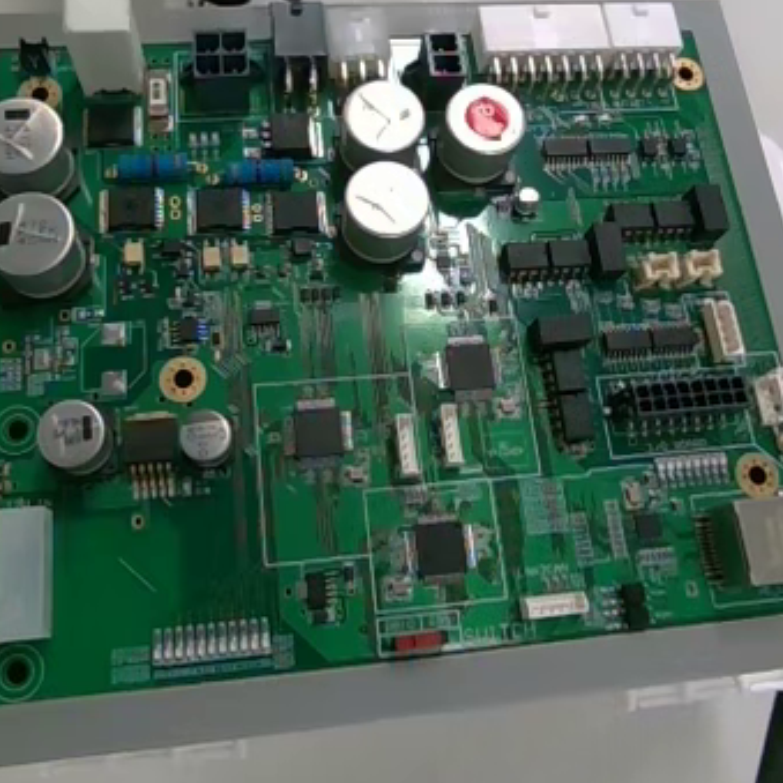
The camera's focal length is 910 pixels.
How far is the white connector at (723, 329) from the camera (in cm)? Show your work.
True span ≈ 1.4 cm
Opposite edges: (716, 301), (731, 361)
Span in pixels = √((731 - 716)² + (361 - 301)²) = 62 px
Distance from the camera = focal length · true span / span in pixels = 910 · 1.4 / 62 = 20.5 cm
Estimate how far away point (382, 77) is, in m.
0.214
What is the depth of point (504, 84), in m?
0.220
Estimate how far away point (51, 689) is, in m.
0.164
